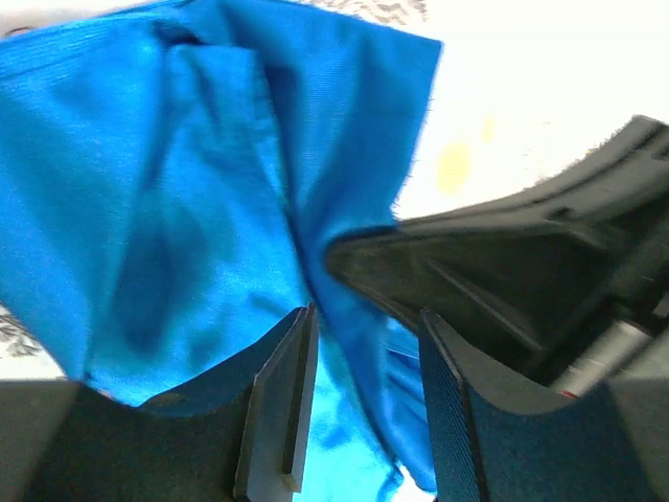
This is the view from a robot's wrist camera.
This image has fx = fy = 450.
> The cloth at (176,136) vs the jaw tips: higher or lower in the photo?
Higher.
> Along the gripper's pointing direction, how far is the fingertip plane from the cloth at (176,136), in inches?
1.1 inches.
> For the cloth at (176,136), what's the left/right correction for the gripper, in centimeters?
Left by 5.5 centimeters.
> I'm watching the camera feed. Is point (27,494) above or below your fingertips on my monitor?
Below.
